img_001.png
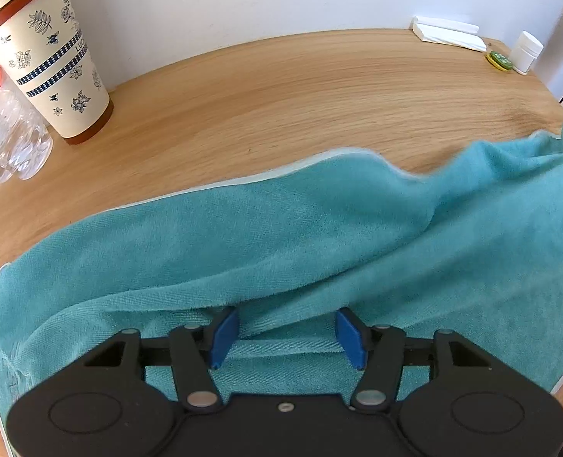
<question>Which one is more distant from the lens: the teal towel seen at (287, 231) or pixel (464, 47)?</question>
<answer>pixel (464, 47)</answer>
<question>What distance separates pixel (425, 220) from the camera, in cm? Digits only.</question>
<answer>17.9</answer>
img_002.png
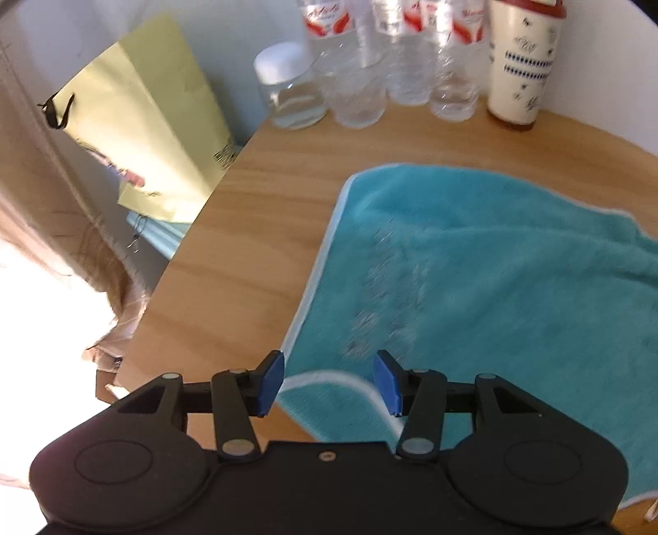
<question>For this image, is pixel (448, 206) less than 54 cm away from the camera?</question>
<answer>Yes</answer>
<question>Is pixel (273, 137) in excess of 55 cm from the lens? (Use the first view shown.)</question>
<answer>No</answer>
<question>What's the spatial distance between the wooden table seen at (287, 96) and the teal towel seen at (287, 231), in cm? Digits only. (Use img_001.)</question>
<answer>13.6</answer>
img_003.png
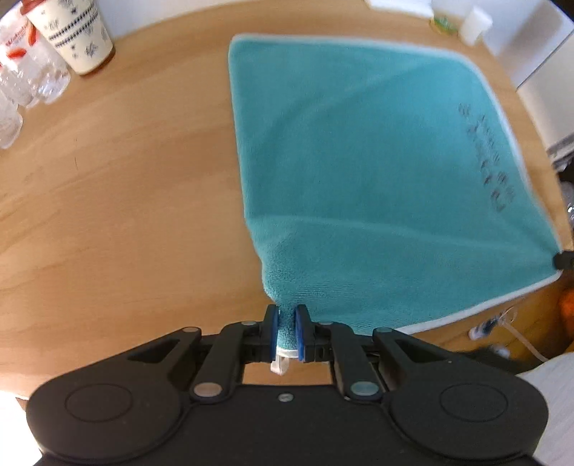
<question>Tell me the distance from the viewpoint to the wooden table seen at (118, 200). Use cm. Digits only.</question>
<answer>20.8</answer>
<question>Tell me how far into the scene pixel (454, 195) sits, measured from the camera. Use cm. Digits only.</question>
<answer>22.6</answer>
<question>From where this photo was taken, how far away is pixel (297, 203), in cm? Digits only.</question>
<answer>21.6</answer>
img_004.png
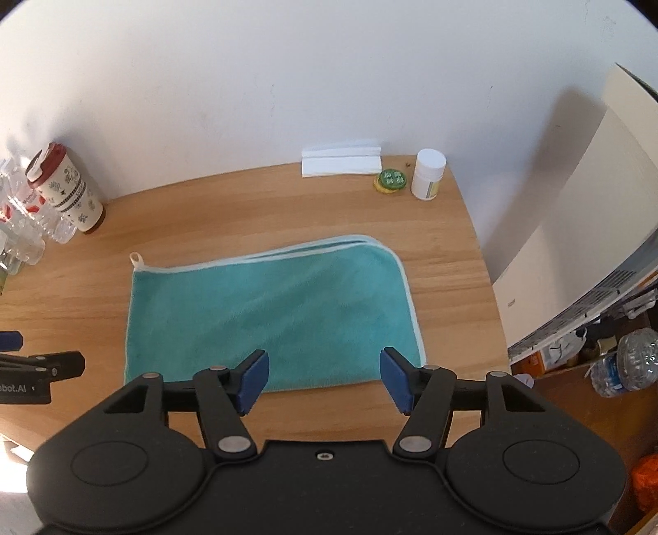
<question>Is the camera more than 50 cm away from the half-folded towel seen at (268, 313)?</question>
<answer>No</answer>
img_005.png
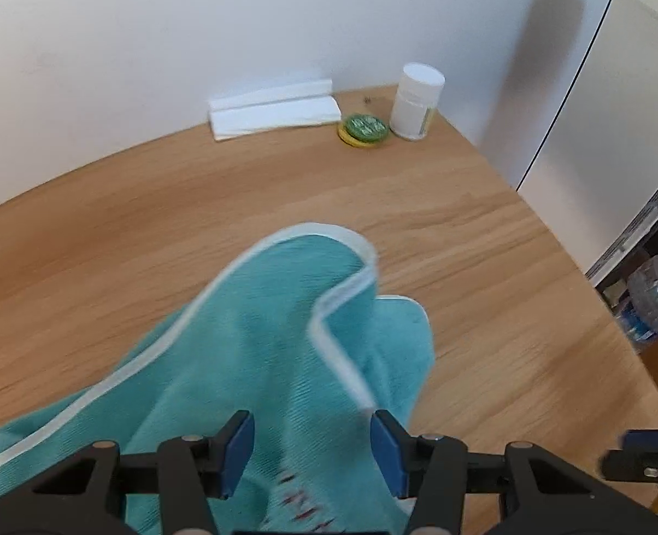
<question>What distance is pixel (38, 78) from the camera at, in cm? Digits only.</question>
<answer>24.7</answer>
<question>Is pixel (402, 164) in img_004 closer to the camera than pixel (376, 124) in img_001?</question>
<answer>No</answer>
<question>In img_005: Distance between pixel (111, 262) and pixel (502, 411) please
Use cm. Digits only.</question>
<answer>32.4</answer>
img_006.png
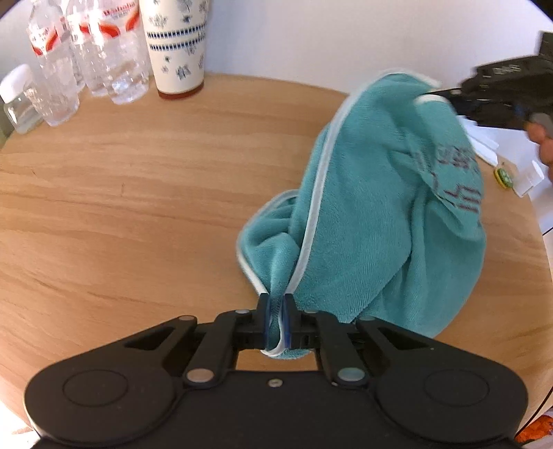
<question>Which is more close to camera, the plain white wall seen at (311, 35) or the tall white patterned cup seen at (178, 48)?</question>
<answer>tall white patterned cup</answer>
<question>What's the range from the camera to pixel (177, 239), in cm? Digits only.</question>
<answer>22.3</answer>
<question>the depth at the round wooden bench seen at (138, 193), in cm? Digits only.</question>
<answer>23.6</answer>
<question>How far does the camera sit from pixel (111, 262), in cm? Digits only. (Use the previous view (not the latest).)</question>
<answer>30.1</answer>
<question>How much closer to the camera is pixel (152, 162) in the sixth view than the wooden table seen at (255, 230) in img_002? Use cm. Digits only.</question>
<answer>5.6</answer>
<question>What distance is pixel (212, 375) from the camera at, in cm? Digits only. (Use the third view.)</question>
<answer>6.5</answer>
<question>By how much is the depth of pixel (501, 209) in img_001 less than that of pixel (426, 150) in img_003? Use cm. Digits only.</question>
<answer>4.6</answer>
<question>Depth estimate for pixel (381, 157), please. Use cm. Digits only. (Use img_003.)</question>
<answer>22.7</answer>
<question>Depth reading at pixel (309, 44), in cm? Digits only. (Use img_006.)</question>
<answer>28.8</answer>
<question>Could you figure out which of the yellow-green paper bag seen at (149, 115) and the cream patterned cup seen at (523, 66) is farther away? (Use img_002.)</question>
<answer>yellow-green paper bag</answer>
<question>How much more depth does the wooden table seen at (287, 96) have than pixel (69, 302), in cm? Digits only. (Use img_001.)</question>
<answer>7.5</answer>
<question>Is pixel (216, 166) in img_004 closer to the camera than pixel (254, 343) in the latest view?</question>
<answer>No</answer>
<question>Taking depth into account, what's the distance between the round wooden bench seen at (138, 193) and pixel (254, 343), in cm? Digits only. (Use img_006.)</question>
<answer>20.9</answer>
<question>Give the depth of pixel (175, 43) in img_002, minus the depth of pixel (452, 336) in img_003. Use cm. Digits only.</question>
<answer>5.0</answer>
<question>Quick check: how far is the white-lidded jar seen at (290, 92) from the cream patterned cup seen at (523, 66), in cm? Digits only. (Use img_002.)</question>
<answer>26.7</answer>
